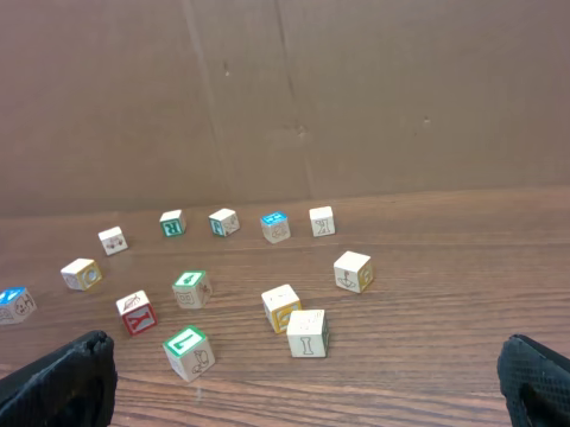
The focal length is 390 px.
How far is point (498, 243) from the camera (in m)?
0.45
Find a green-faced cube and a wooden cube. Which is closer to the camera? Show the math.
Green-faced cube: at (191, 288), depth ≈ 41.7 cm
Wooden cube: at (189, 351), depth ≈ 32.8 cm
Comparison: 32.8 < 41.7
Answer: wooden cube
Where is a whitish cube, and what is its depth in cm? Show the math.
Position in the image: (355, 274)
Edges: (335, 272), (373, 272)
Size in pixels = 373 - 335 = 38 px
Real size ≈ 4.1 cm
Distance = focal length × real size / size in pixels = 390 × 4.1 / 38 = 42.1 cm
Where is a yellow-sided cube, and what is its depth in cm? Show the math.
Position in the image: (280, 298)
Edges: (266, 316), (298, 300)
Size in pixels = √((298 - 266)² + (316 - 300)²) = 36 px
Real size ≈ 3.4 cm
Distance = focal length × real size / size in pixels = 390 × 3.4 / 36 = 36.8 cm
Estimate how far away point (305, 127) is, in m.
0.61
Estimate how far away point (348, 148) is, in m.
0.61
